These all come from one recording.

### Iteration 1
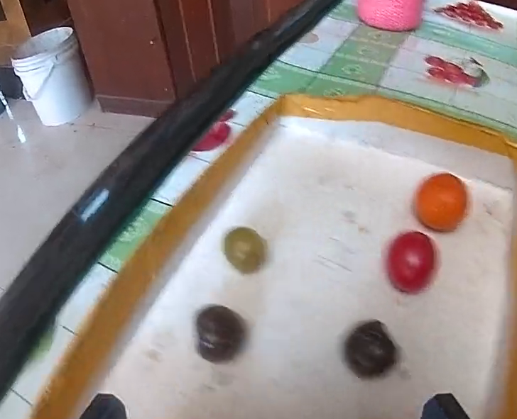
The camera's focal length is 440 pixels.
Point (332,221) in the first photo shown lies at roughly 26.5 centimetres from the camera.

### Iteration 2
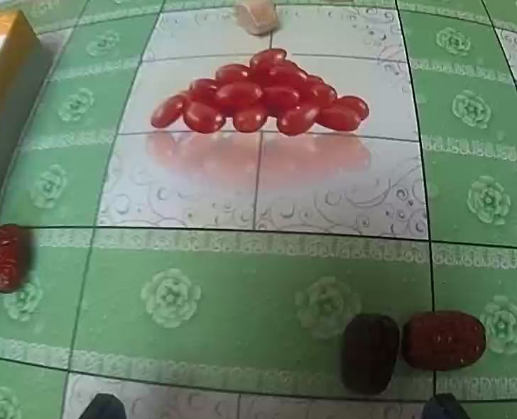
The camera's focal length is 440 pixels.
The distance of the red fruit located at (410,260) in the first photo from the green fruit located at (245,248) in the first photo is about 8.7 centimetres.
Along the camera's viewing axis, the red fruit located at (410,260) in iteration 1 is 21.4 centimetres out.
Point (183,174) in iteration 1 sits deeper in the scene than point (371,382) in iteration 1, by 11.4 centimetres.
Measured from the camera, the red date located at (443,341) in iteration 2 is 12.5 centimetres away.
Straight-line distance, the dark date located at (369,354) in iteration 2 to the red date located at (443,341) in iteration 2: 2.5 centimetres.
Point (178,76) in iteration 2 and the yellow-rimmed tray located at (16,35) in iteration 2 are 9.3 centimetres apart.
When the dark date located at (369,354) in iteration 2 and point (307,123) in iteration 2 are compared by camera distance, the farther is point (307,123) in iteration 2.
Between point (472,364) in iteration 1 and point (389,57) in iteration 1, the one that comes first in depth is point (472,364) in iteration 1.
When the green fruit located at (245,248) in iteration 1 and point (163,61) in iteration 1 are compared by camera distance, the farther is point (163,61) in iteration 1.
